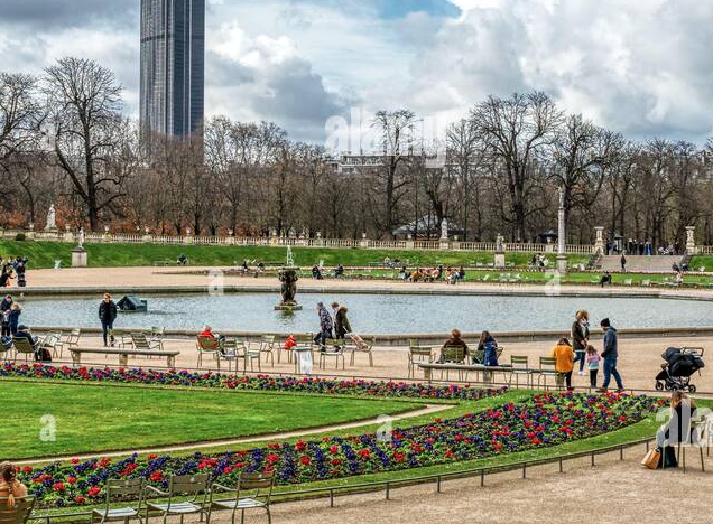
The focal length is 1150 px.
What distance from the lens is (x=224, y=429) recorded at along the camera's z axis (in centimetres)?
1803

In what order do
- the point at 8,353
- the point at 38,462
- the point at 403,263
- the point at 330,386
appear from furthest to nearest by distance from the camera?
the point at 403,263
the point at 8,353
the point at 330,386
the point at 38,462

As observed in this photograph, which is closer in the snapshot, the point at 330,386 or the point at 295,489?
the point at 295,489

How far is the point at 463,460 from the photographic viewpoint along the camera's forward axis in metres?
15.6

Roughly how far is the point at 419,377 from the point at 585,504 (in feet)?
40.3

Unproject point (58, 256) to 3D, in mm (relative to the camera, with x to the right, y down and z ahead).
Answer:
(-19055, -351, 74632)

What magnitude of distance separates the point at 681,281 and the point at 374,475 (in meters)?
54.9

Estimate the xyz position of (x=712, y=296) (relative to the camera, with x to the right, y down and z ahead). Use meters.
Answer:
(17.37, 1.67, 56.14)

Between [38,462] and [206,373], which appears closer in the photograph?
[38,462]

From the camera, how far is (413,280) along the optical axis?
6595 cm

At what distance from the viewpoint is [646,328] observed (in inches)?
1307

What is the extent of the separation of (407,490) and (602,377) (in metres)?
11.6

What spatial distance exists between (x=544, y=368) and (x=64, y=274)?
48.0 meters

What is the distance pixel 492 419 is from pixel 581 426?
1.42m

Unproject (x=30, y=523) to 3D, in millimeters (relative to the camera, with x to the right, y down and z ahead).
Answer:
(-3306, 2652, 12020)

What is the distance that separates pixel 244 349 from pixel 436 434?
32.8 ft

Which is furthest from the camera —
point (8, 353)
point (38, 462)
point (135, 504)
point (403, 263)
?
point (403, 263)

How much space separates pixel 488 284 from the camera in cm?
6560

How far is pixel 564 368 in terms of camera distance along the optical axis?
22250 mm

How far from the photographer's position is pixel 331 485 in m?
13.9

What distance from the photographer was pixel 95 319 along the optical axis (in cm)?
4149

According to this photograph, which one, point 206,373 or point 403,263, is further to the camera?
point 403,263

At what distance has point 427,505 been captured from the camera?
13181mm
